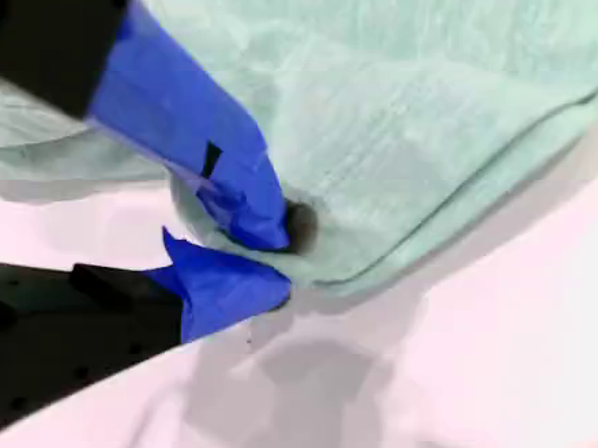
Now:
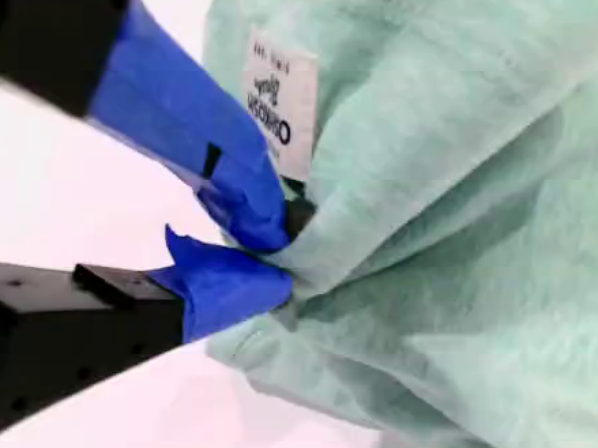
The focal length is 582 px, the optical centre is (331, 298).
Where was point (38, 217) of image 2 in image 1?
out of view
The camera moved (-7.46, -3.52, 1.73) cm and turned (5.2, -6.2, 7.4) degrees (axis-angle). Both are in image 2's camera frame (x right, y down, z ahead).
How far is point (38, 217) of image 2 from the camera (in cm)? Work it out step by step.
Match in image 1: out of view, so can't triangulate
Depth by eye ≈ 36.8 cm
